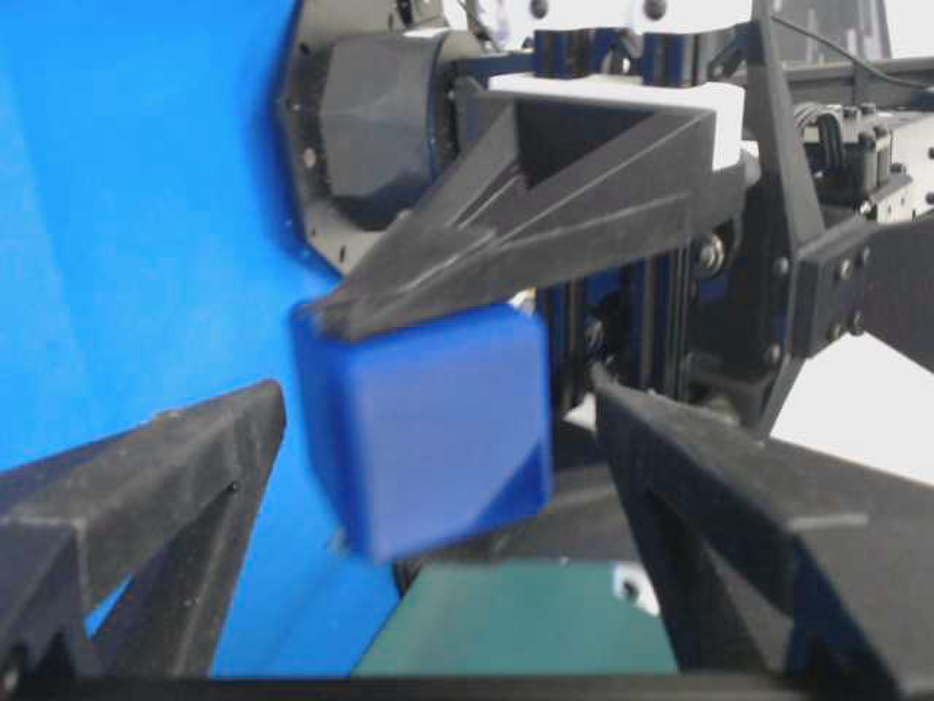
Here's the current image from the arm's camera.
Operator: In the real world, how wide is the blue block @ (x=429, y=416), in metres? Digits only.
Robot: 0.045
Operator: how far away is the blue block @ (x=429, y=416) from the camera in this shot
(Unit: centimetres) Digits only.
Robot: 16.5
